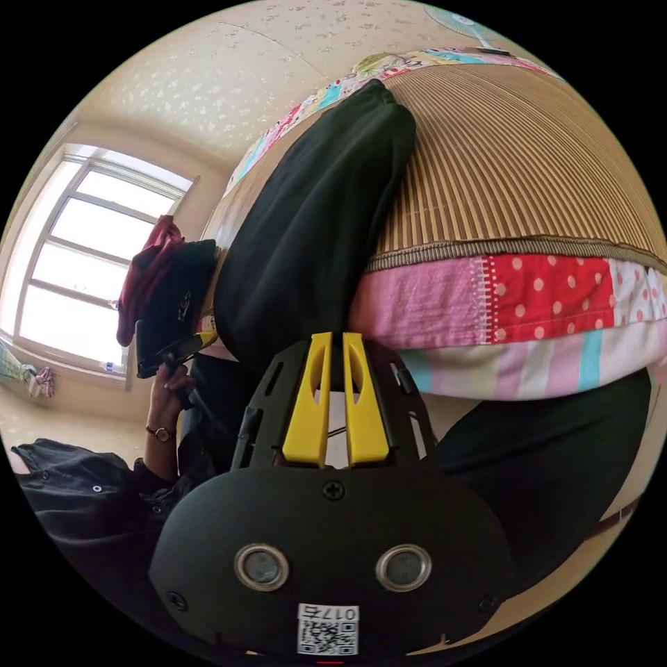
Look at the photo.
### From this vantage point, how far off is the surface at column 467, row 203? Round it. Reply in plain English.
The camera depth at the surface at column 467, row 203 is 4 inches.

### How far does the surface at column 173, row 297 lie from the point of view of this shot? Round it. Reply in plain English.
From where the picture was taken, the surface at column 173, row 297 is about 16 inches away.

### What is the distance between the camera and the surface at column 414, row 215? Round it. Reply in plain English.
The camera sees the surface at column 414, row 215 at a depth of 5 inches.

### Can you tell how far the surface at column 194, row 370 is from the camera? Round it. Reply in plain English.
The camera's distance to the surface at column 194, row 370 comes out to 17 inches.

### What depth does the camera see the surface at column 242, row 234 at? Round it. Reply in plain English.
The distance between the lens and the surface at column 242, row 234 is 13 inches.

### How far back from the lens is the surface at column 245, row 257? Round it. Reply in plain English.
The surface at column 245, row 257 is at a depth of 12 inches.

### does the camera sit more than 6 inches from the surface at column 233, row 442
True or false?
true

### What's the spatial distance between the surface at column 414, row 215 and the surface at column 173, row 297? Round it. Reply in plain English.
The surface at column 173, row 297 lies at a distance from the surface at column 414, row 215 of about 22 inches.

